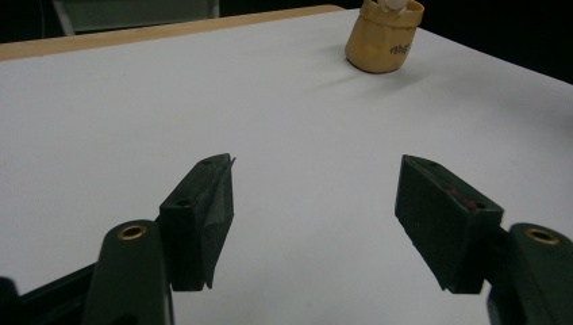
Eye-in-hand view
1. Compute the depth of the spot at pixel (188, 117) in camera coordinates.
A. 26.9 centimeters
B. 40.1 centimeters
A
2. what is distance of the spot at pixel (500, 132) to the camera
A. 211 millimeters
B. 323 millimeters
B
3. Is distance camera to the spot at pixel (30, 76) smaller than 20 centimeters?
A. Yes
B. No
B
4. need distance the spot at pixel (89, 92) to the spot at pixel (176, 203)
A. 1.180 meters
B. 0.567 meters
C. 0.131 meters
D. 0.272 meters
D
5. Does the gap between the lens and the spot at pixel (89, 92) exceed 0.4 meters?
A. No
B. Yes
A
